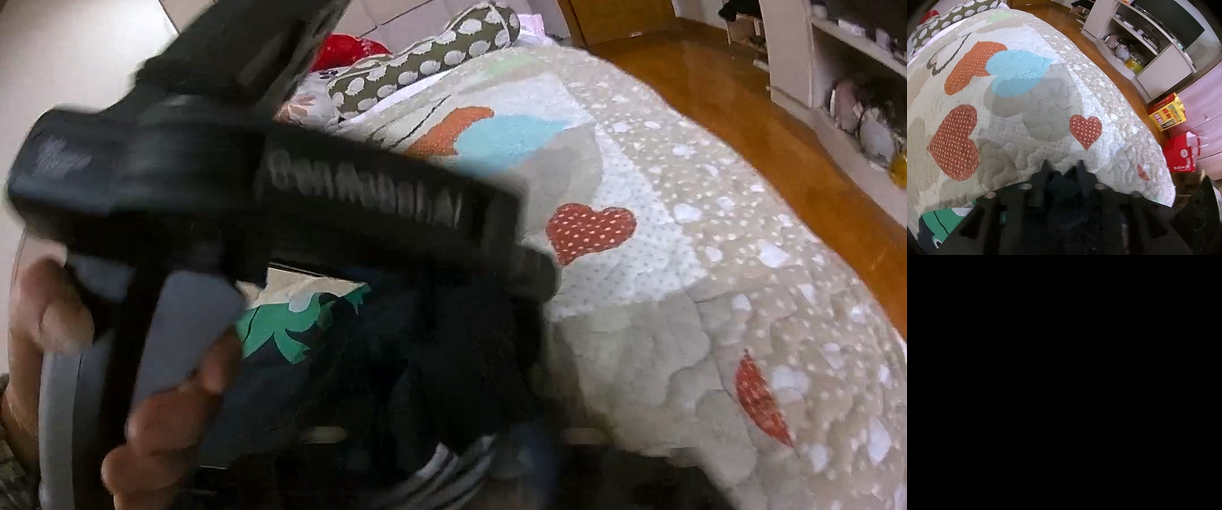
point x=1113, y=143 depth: 14.9 centimeters.
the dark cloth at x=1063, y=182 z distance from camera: 9.8 centimeters.
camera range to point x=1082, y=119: 14.5 centimeters.
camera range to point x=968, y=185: 8.9 centimeters.
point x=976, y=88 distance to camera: 11.7 centimeters.
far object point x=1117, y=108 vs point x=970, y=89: Point x=1117, y=108.
